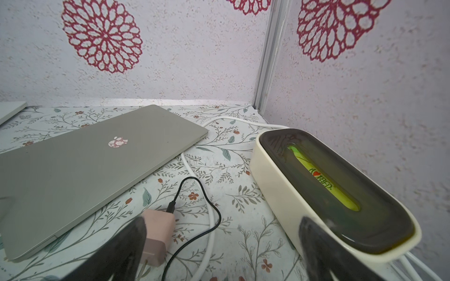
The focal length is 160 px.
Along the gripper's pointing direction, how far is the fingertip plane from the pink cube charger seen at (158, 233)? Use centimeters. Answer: Around 4.9 cm forward.
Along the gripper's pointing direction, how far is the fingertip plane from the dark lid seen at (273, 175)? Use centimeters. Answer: Around 11.1 cm forward.
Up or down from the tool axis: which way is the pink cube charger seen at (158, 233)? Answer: Go down.
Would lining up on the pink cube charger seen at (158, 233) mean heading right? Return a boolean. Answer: False
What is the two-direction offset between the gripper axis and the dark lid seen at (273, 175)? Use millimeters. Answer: Move the gripper 68 mm to the right and 53 mm down.
